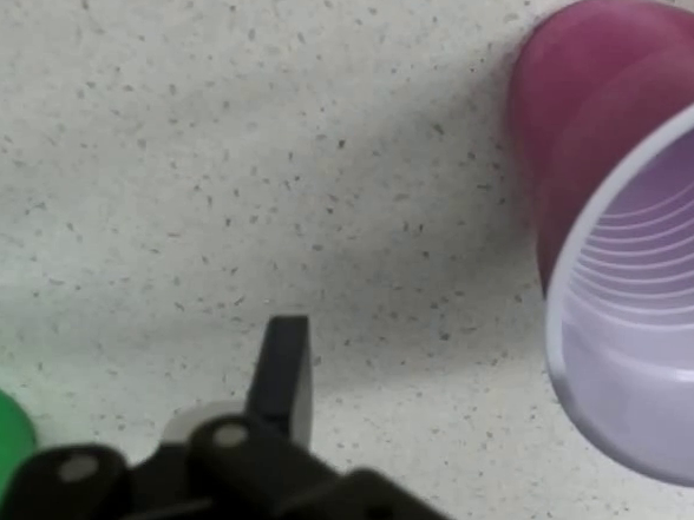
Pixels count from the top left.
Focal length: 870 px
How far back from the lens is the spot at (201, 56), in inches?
9.9 in.
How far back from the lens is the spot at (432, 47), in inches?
9.9 in.
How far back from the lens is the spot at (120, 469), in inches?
4.3 in.
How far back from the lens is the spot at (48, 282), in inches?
11.4 in.
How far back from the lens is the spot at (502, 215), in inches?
11.0 in.
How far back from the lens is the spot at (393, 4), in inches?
9.6 in.
